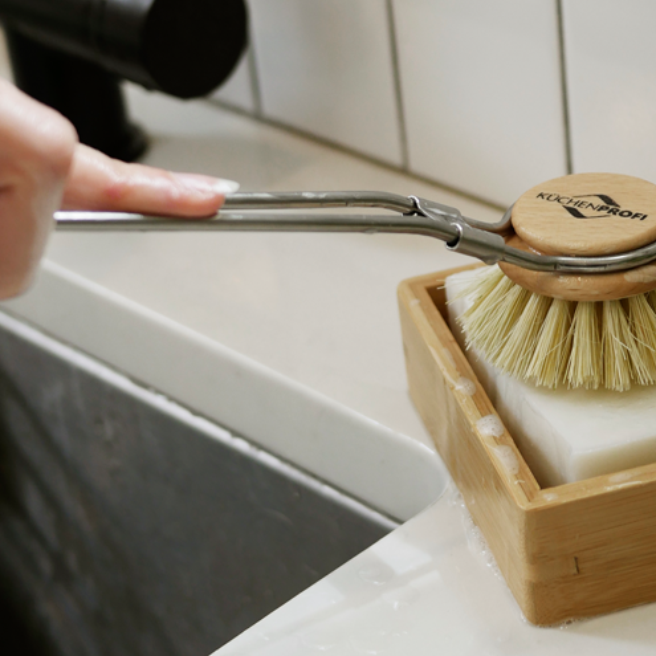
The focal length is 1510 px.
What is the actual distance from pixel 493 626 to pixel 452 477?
0.28 feet

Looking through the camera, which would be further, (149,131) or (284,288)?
(149,131)

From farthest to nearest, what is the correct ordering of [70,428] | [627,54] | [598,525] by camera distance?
1. [70,428]
2. [627,54]
3. [598,525]

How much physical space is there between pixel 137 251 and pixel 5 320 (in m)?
0.10

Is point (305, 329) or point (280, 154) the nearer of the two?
point (305, 329)

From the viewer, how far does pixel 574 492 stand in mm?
509

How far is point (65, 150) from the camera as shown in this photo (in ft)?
1.54

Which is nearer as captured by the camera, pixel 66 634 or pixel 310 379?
pixel 310 379

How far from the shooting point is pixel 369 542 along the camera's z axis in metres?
0.69

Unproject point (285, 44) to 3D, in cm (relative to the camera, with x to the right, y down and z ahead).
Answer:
(-2, -16, 87)

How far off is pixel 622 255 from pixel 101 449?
0.39 meters

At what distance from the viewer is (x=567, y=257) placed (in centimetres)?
54

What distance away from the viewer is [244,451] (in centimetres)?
74

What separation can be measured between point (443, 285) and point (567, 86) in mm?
139

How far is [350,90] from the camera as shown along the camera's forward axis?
85 centimetres

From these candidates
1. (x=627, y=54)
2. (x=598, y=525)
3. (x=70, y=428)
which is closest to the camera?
(x=598, y=525)

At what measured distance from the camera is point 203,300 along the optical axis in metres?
0.77

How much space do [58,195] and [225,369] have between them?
0.25 m

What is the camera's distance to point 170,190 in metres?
0.51

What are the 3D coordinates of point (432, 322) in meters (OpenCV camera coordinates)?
(0.04, 0.00, 0.62)

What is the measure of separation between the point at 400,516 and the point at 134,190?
225 mm

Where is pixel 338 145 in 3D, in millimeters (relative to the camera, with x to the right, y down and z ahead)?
(6, -107, 881)

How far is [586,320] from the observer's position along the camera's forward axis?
1.78 feet
